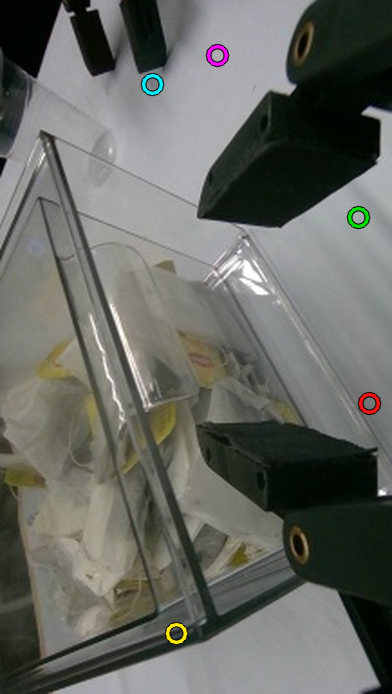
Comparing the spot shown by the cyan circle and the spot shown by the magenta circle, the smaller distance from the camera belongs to the spot shown by the magenta circle.
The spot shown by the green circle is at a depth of 170 mm.
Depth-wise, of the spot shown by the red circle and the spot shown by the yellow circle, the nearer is the spot shown by the yellow circle.
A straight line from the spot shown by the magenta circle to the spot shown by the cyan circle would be 71 mm long.
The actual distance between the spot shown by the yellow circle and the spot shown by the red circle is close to 120 mm.
